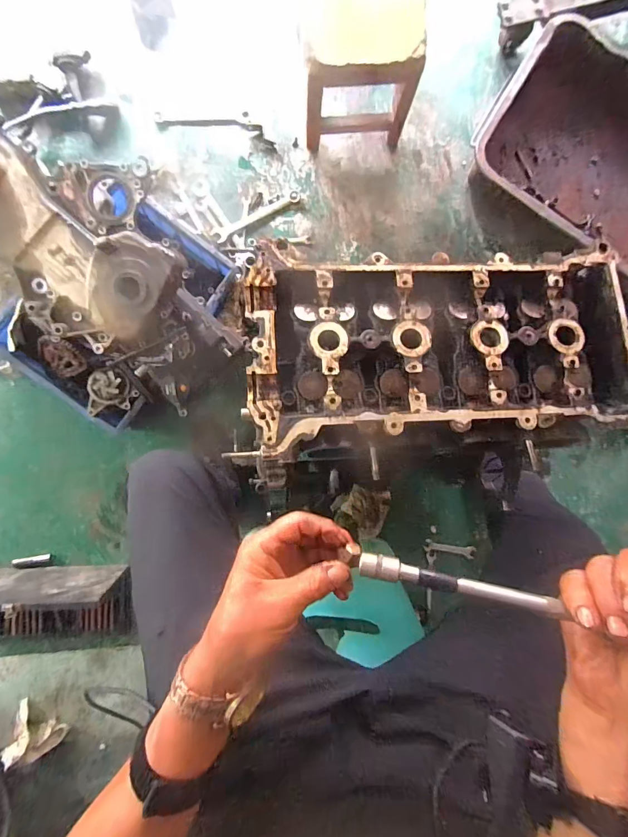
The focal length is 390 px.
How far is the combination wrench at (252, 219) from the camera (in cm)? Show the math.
Edge pixels: (215, 241), (300, 196)
True size across the view ~ 22.9 cm
Size in pixels = sqrt((300 - 215)**2 + (241 - 196)**2) = 96 px
Distance = focal length * true size / size in pixels = 390 * 22.9 / 96 = 93.0 cm
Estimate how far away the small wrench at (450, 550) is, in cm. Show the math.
Edge pixels: (423, 547), (475, 554)
True size across the view ~ 13.3 cm
Size in pixels = sqrt((475 - 423)**2 + (554 - 547)**2) = 52 px
Distance = focal length * true size / size in pixels = 390 * 13.3 / 52 = 99.8 cm
